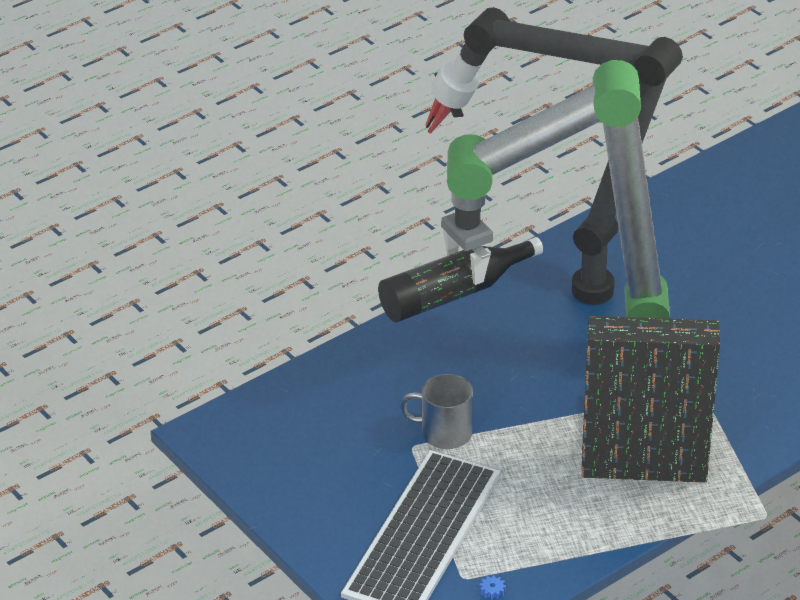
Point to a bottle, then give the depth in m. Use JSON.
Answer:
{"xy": [447, 280], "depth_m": 4.165}

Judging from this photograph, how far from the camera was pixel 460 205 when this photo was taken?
13.435 feet

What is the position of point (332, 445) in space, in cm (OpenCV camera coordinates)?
(-11.5, 24.8, 421.0)

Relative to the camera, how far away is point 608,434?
13.360 ft

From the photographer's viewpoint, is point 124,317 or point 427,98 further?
point 427,98

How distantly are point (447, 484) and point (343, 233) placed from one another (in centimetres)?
191.9

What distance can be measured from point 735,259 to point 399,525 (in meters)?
0.934

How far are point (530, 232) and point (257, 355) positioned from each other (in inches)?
30.53

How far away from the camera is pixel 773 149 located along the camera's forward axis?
4835mm

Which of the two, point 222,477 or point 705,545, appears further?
point 705,545

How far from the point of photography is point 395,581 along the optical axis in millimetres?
3942

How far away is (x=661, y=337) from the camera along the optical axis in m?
3.945

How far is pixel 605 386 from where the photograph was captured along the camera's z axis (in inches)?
157.64

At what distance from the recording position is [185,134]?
627.3 centimetres

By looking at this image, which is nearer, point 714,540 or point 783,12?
point 714,540

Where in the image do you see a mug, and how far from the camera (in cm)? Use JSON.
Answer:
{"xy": [444, 411], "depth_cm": 414.2}

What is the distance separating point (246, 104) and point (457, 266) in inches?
90.15

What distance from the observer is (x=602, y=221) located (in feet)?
14.325

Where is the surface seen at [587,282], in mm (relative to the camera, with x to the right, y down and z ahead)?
(340, -32, 4470)
